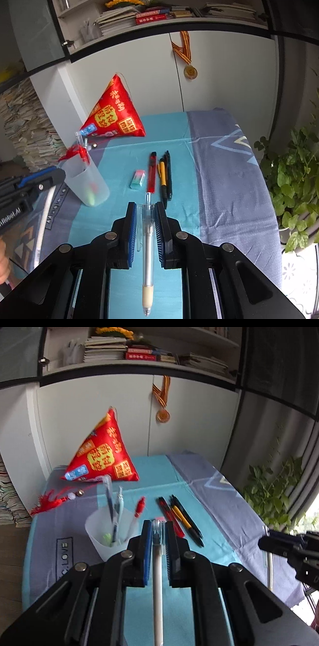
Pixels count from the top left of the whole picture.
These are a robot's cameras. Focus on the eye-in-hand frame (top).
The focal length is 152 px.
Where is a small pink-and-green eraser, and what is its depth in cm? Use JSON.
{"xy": [138, 180], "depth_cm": 31.8}
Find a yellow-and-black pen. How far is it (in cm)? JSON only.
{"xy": [163, 178], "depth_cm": 30.9}
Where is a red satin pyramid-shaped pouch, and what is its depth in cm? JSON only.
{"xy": [114, 114], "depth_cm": 40.6}
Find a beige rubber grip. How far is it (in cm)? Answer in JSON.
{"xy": [147, 296], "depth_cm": 9.3}
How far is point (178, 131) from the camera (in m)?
0.42
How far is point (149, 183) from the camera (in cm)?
31.3
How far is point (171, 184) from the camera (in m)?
0.29
